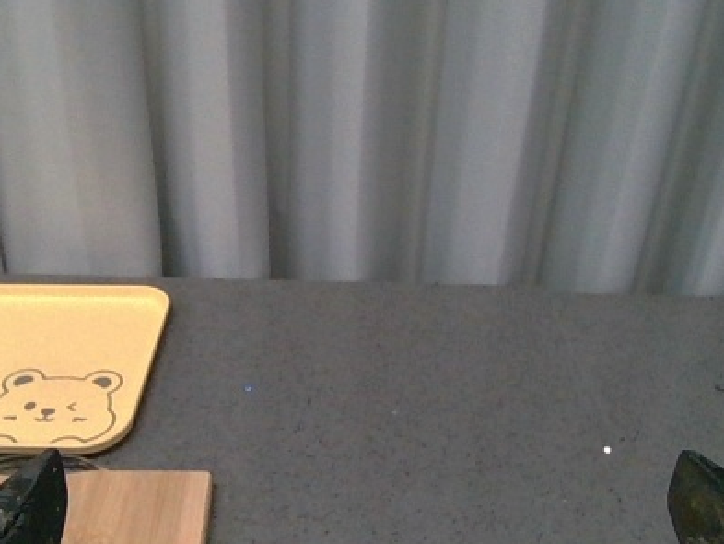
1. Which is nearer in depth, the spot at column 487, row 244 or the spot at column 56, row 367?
The spot at column 56, row 367
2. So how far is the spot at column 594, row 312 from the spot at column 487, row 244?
0.120 metres
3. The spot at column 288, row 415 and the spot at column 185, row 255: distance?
0.272 metres
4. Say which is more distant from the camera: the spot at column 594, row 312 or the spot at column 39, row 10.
The spot at column 594, row 312
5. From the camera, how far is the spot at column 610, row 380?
0.612 metres
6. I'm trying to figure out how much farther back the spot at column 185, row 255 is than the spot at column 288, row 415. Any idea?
0.204 metres
